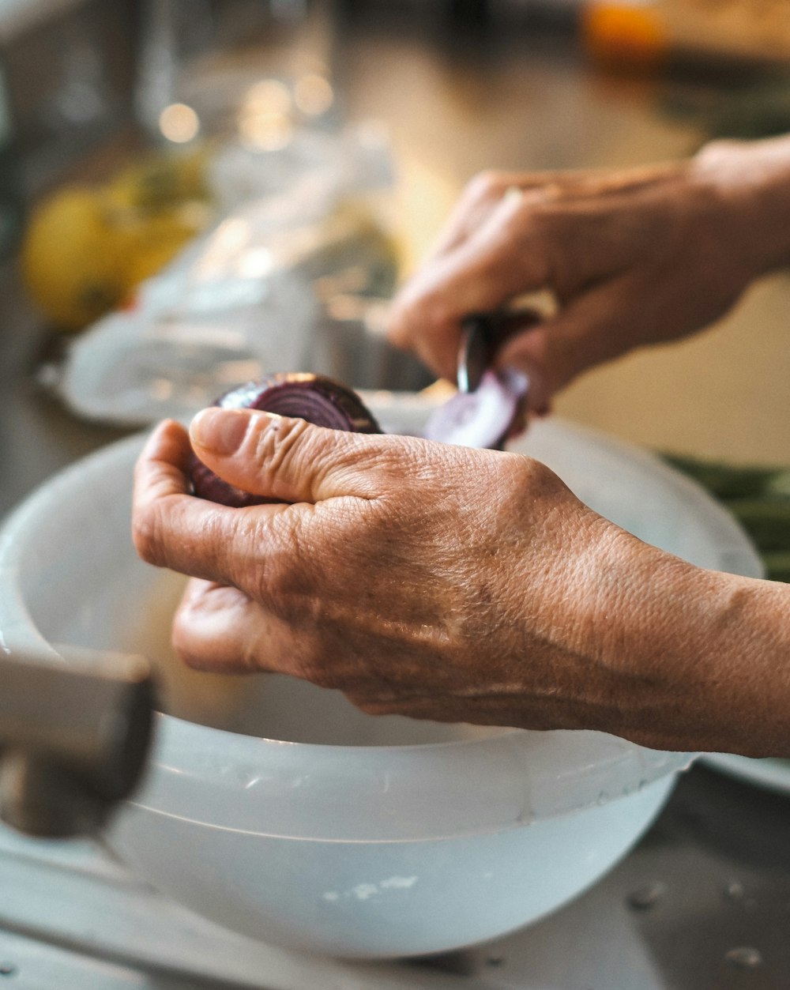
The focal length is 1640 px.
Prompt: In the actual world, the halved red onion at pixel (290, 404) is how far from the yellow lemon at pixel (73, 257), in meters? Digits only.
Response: 0.392

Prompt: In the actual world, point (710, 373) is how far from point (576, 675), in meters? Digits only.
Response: 0.502

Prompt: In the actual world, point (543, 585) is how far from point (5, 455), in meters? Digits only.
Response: 0.420

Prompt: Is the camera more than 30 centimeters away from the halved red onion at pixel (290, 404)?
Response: yep

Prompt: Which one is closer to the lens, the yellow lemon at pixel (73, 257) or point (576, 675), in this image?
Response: point (576, 675)

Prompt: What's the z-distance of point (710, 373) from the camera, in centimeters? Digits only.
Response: 92.1

